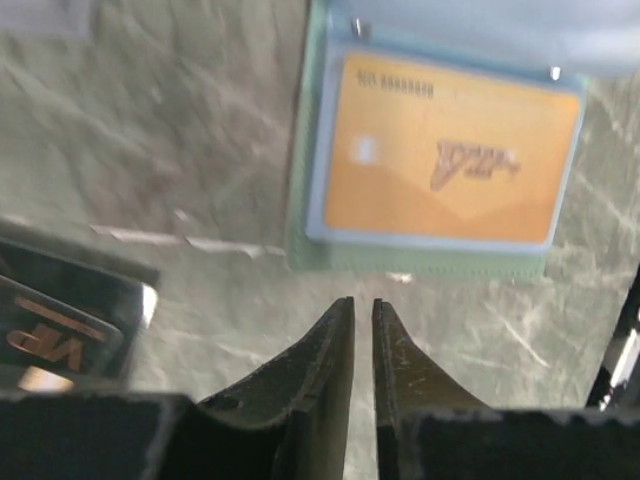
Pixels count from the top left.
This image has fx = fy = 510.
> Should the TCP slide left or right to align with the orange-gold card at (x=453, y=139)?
right
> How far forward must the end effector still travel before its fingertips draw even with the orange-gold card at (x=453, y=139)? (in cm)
5.9
